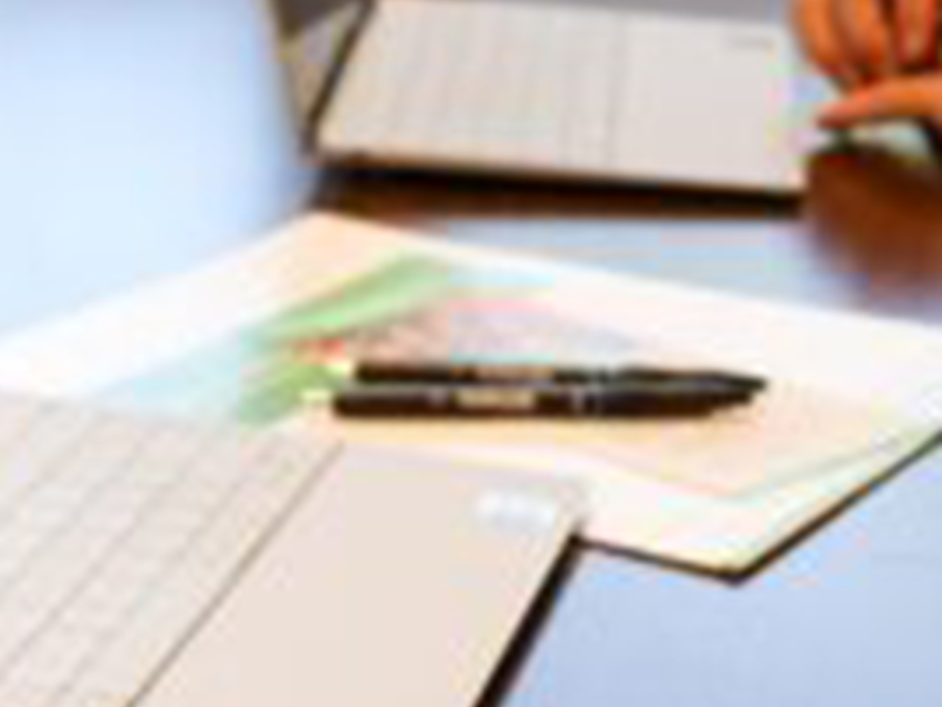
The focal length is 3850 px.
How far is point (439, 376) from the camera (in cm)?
138.7
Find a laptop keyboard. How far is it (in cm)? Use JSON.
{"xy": [1, 631], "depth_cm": 118.7}
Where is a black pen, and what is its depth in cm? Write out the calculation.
Position in the image: (534, 400)
Endpoints: (327, 400), (751, 397)
Size in pixels = √((751 - 327)² + (400 - 397)²) = 424 px
Physical size ≈ 15.1 cm
Depth = focal length × physical size / size in pixels = 3850 × 15.1 / 424 = 137.1 cm
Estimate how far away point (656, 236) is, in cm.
156.8
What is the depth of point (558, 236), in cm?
156.7
